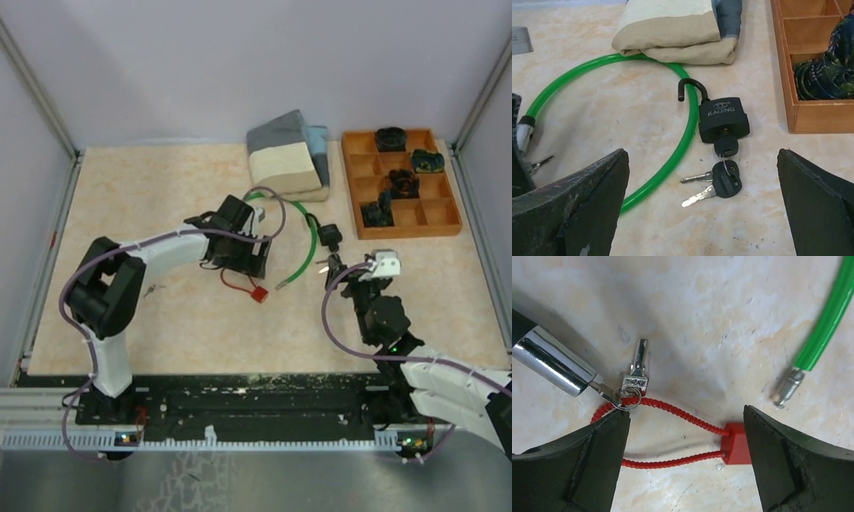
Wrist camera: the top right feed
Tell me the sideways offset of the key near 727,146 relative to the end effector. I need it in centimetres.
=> 2.0 centimetres right
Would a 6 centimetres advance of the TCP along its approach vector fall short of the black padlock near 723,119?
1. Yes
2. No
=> 1
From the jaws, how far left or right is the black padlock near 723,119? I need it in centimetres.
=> 1.7 centimetres right
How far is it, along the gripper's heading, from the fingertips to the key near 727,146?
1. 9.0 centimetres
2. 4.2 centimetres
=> 1
